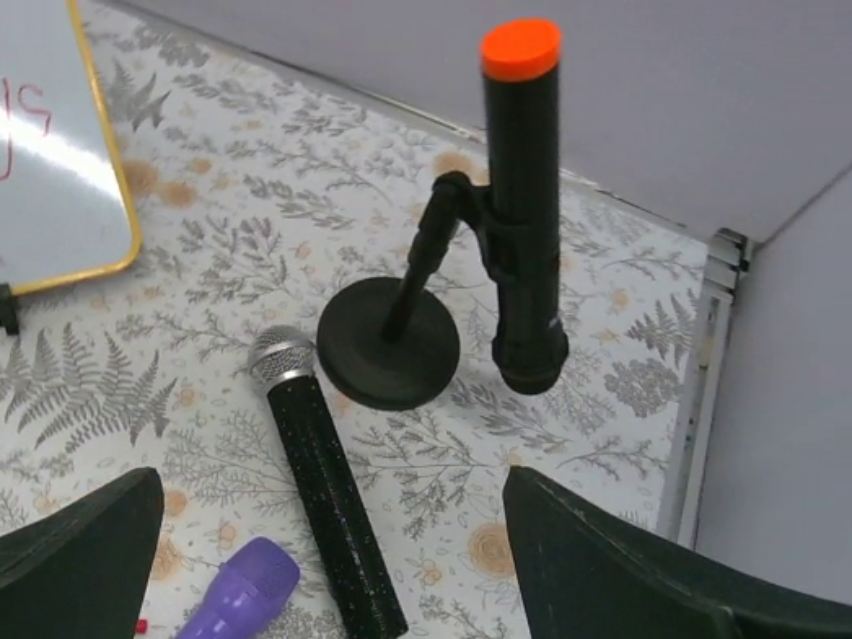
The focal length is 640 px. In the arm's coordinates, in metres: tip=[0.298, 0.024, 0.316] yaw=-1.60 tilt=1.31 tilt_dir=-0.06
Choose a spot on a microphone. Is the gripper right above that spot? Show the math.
Microphone: at (282, 354)
Where the gripper would land: (285, 620)
Gap right in the picture ~ -0.011 m
Gap up in the picture ~ 0.171 m
Picture right, in the arm's axes = (cos(yaw), sin(yaw)) = (cos(-1.60), sin(-1.60)) = (-0.029, -1.000)
Picture up, in the arm's axes = (-sin(yaw), cos(yaw)) = (1.000, -0.029)
Move = gap right * picture right + gap up * picture up = -0.011 * (-0.029, -1.000) + 0.171 * (1.000, -0.029) = (0.171, 0.006) m
New position = tip + move = (0.298, 0.024) + (0.171, 0.006) = (0.469, 0.030) m
Distance to move = sqrt(0.171**2 + 0.006**2) = 0.171 m
Lined up (within 0.02 m)? 0.171 >= 0.02, so no
